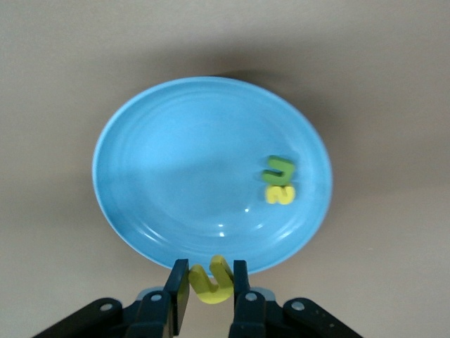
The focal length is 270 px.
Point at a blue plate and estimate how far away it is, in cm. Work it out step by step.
Pixel: (181, 154)
Opposite edges: (92, 165), (331, 181)
Apparent span = √((331 − 92)² + (181 − 165)²) = 240 px
Actual span ≈ 19.2 cm
Distance from the camera = focal length × actual span / apparent span = 270 × 19.2 / 240 = 21.6 cm
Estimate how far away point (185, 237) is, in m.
0.277
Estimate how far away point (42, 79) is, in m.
0.212
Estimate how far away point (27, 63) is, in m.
0.206
